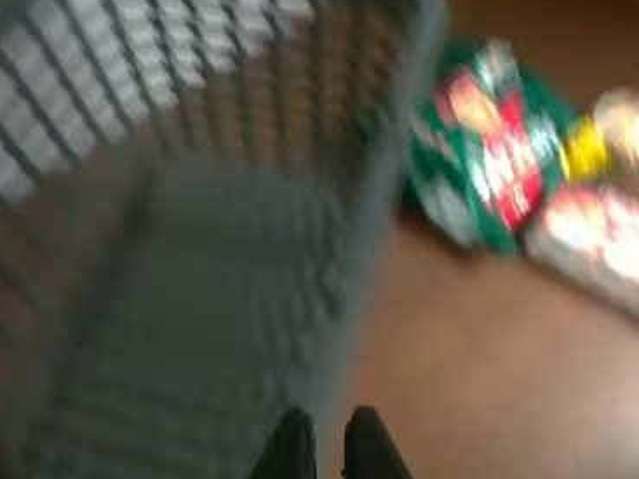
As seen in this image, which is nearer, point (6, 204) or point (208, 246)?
point (6, 204)

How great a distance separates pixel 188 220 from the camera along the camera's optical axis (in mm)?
583

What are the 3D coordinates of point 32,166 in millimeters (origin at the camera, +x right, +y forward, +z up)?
(-218, 439, 56)

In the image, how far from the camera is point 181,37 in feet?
1.619

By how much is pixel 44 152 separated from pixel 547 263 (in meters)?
0.470

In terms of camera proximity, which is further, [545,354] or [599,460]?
[545,354]

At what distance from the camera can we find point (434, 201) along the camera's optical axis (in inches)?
22.48

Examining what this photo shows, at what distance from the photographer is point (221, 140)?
1.920ft

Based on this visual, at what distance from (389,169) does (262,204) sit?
1.016ft

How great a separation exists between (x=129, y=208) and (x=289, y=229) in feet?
0.521

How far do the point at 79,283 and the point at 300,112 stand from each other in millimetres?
251

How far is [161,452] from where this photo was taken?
458mm

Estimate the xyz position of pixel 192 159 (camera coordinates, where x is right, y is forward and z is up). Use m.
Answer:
(-0.134, 0.609, 0.085)

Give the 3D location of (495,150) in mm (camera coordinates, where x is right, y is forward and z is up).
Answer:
(182, 574, 92)

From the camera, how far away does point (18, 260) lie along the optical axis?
1.447ft

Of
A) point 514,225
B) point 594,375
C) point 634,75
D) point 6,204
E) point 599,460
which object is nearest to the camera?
point 6,204

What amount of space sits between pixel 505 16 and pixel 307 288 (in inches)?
20.42

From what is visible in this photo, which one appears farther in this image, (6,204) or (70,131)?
(70,131)

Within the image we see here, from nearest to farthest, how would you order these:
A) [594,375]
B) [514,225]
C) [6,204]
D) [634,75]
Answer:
[6,204] → [594,375] → [514,225] → [634,75]

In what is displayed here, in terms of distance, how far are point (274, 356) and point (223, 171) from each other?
215 millimetres

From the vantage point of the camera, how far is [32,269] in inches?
17.98

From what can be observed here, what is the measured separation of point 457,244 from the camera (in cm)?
58.6

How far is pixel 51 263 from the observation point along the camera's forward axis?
0.477 meters
